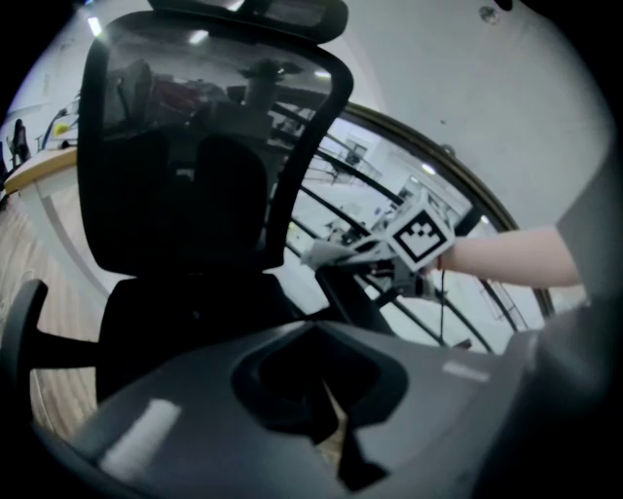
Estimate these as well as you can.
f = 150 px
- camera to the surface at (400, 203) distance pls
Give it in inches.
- ~18 in
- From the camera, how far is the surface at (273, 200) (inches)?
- ~11 in
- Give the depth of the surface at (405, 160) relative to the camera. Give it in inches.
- ~169 in
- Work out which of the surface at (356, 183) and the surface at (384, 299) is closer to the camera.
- the surface at (384, 299)
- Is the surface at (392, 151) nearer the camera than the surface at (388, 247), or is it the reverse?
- the surface at (388, 247)
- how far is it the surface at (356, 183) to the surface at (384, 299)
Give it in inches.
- ~155 in
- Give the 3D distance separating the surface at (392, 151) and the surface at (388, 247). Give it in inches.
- ~230 in
